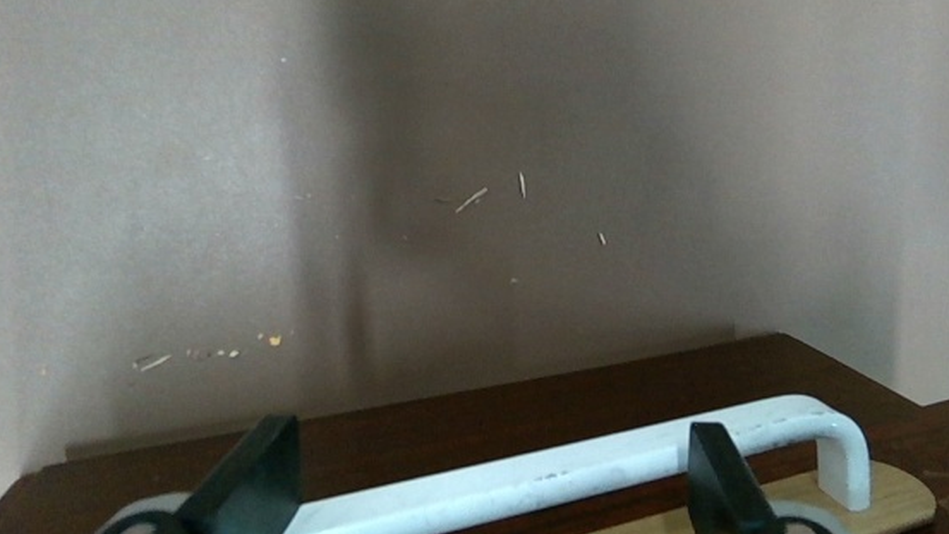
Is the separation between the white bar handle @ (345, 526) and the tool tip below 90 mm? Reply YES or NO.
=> YES
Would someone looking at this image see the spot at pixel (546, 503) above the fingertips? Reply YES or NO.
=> NO
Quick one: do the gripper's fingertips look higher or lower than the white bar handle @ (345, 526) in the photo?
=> higher
